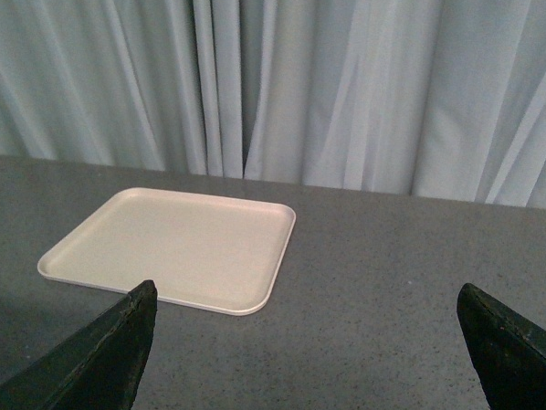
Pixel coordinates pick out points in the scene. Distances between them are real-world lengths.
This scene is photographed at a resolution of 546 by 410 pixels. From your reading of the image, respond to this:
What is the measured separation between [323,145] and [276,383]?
37.4 centimetres

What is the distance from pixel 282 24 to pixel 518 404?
1.768 ft

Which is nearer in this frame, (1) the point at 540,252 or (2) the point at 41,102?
(1) the point at 540,252

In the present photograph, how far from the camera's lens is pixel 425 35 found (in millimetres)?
498

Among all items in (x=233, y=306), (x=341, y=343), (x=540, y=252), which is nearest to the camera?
(x=341, y=343)

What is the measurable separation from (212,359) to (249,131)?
1.294 feet

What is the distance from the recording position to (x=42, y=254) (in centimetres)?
50.3

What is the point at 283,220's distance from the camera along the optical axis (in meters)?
0.564

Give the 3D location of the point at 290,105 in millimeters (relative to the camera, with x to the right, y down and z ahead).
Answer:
(29, -162, 595)

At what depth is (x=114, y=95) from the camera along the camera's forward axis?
0.665 metres

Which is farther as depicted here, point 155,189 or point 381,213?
point 155,189

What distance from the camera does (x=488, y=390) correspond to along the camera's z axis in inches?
3.32

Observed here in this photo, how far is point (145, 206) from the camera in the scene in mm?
609

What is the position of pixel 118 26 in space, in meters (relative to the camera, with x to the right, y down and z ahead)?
(-0.241, -0.277, 0.569)

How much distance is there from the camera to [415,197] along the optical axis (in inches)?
24.29

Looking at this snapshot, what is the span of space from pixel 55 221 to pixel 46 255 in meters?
0.106

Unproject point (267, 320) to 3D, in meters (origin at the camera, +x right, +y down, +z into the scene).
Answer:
(-0.006, 0.126, 0.397)

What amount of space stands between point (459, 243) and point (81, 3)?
688 mm

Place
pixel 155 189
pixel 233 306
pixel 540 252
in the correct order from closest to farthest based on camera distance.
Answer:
1. pixel 233 306
2. pixel 540 252
3. pixel 155 189

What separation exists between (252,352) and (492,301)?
1.022ft

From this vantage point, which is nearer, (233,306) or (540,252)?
(233,306)

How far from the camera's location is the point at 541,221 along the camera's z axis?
548 mm

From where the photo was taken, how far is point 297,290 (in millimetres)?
434
